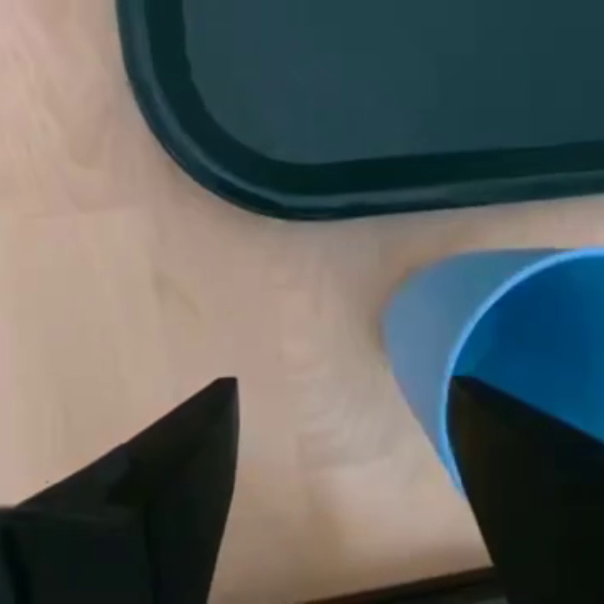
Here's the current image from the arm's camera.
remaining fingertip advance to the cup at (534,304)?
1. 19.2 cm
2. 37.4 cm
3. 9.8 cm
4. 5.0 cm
3. 9.8 cm
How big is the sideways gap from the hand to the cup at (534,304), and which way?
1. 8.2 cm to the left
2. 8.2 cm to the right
2. 8.2 cm to the right
